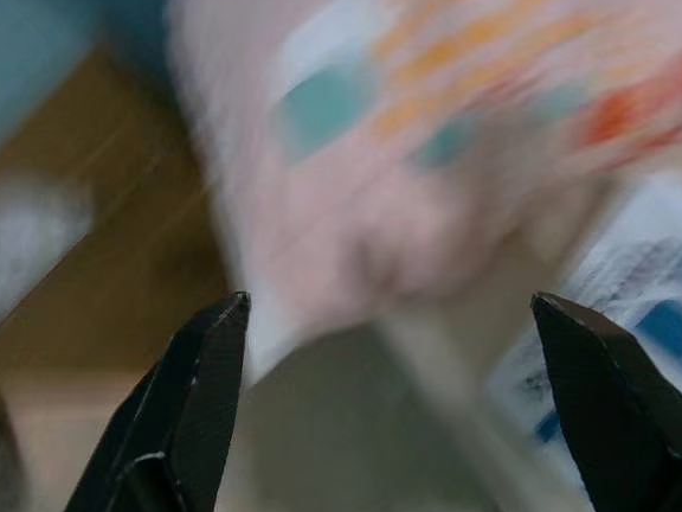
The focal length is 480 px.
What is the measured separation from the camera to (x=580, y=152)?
0.209 metres

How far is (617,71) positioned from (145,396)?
22.0cm

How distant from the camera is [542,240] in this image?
10.09 inches

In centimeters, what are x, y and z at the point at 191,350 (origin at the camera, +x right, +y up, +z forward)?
(-2.5, -1.6, 8.3)

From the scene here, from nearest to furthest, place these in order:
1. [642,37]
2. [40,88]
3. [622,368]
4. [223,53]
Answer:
1. [622,368]
2. [642,37]
3. [223,53]
4. [40,88]

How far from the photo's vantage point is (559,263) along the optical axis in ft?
0.825

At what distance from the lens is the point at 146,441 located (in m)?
0.068

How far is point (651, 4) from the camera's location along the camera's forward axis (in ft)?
0.646

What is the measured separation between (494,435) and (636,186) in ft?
0.465

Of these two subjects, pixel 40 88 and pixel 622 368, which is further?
pixel 40 88

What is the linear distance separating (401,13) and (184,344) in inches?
7.98

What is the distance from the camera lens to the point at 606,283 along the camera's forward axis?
24.2cm

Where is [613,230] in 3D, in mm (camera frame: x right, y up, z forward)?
(135, 13, 235)

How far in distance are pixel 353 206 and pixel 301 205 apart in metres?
0.029

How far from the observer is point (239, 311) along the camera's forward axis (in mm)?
108

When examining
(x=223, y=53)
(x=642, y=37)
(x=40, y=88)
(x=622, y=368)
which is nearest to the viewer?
(x=622, y=368)

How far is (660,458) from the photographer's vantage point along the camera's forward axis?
68 millimetres

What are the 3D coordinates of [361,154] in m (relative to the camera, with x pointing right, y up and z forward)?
(0.010, 0.048, 0.225)

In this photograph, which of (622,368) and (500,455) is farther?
(500,455)

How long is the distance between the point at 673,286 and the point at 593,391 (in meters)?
0.179

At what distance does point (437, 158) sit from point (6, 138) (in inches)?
33.76

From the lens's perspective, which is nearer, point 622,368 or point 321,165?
point 622,368

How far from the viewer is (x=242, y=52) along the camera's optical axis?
277 mm
